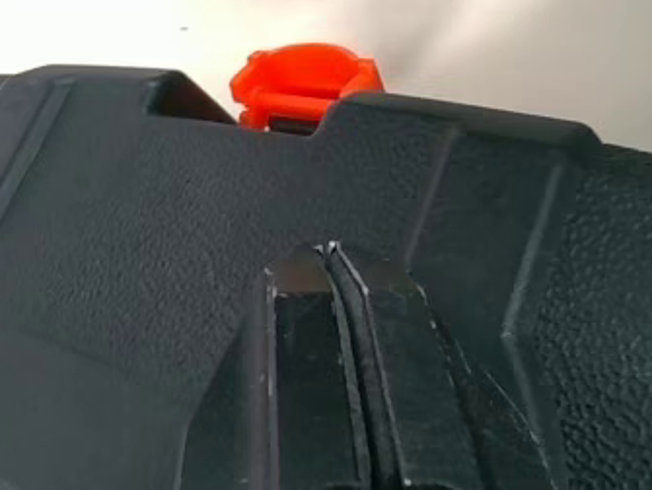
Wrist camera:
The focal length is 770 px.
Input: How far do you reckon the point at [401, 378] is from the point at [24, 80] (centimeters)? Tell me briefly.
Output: The distance separating the point at [401, 378] and the point at [24, 80] is roughly 12.3cm.
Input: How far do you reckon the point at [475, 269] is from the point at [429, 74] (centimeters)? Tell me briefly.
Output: The distance separating the point at [475, 269] and the point at [429, 74] is roughly 9.4cm.
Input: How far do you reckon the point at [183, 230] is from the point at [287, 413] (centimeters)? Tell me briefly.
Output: The distance separating the point at [183, 230] and the point at [287, 413] is roughly 6.9cm.
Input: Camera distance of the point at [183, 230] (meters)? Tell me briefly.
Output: The point at [183, 230] appears at a camera distance of 0.127m.
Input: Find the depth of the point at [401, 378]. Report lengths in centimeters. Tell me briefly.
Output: From the lens, the point at [401, 378] is about 6.9cm away.
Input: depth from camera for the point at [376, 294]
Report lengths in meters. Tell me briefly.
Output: The point at [376, 294] appears at a camera distance of 0.086m.
